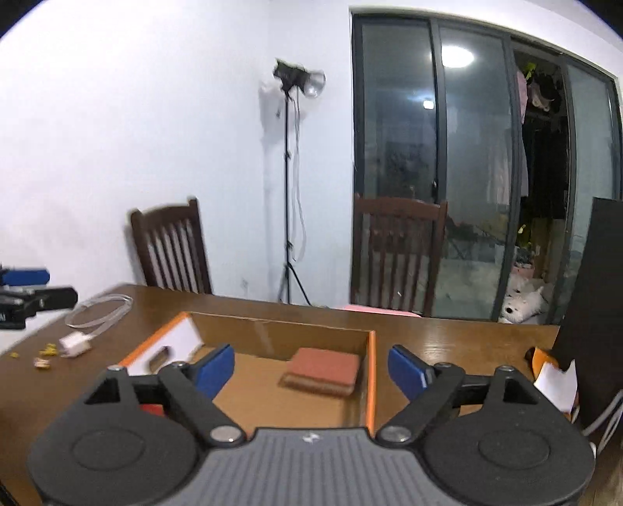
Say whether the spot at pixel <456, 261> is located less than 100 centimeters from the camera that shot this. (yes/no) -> no
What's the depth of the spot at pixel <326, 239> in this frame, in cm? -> roughly 192.4 centimeters
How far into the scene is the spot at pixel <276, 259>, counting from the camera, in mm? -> roughly 2052 millimeters
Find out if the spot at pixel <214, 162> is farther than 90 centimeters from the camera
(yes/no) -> yes
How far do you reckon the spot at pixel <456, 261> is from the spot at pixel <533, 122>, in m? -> roughly 1.720 meters
